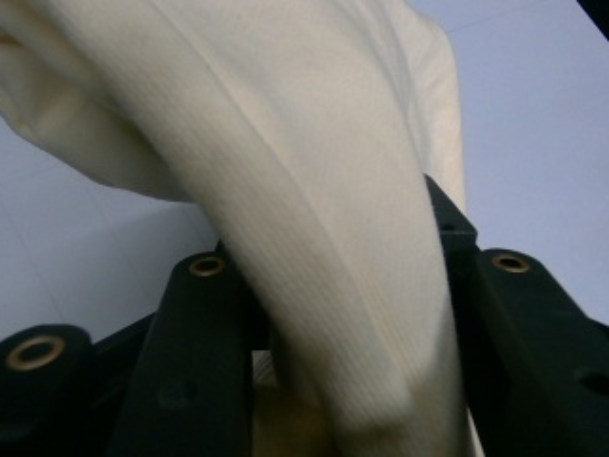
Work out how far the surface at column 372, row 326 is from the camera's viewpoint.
0.065 m.
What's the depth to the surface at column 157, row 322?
0.067 m.
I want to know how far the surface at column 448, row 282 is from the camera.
0.084 m.
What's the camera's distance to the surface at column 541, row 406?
0.051 m.
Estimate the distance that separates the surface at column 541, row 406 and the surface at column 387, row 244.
0.032 m.
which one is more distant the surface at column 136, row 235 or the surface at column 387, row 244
The surface at column 136, row 235.
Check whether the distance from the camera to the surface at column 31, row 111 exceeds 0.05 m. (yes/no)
Yes.
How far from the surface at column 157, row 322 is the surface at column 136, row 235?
0.120 m.
